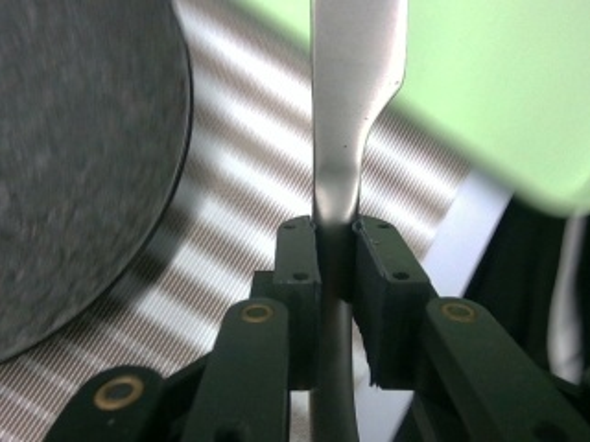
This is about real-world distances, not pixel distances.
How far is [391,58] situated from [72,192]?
5.23 inches

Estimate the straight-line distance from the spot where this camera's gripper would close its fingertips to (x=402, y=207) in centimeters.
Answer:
8.5

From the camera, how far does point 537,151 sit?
0.645 ft

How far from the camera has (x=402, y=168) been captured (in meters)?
0.190

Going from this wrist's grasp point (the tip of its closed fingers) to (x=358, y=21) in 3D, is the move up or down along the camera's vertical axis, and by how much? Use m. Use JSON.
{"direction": "up", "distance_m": 0.060}

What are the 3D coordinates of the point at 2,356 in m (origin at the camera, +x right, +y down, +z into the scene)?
(-0.104, 0.048, 0.143)

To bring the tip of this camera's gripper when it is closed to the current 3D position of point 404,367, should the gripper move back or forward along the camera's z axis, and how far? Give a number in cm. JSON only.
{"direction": "back", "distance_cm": 4.5}

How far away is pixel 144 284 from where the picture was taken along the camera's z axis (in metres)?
0.171

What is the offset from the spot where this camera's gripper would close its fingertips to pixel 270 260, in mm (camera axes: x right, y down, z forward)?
(-22, 10, 64)

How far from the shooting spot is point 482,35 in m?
0.203

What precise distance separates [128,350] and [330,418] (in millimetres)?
98

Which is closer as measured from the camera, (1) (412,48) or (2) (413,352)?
(2) (413,352)

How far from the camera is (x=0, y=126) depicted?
168mm

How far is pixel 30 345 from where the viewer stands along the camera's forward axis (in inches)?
5.68

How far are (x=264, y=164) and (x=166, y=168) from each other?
0.044 meters

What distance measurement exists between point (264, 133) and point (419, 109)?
7.6 cm

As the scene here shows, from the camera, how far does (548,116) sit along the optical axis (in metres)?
0.200

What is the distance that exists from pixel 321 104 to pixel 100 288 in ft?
0.352

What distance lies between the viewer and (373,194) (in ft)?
0.612

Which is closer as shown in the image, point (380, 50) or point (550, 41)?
point (380, 50)

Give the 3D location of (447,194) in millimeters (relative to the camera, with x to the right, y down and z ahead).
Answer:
(73, -13, 191)

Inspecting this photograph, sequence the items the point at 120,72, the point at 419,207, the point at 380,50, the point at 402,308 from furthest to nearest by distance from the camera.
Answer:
the point at 419,207, the point at 120,72, the point at 380,50, the point at 402,308

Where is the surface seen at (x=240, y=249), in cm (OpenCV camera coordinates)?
(-2.4, 1.3, 17.6)

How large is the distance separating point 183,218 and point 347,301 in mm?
99

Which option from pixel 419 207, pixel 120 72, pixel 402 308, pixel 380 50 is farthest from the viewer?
pixel 419 207

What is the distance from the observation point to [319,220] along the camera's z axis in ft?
0.337

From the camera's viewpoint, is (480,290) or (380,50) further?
(480,290)
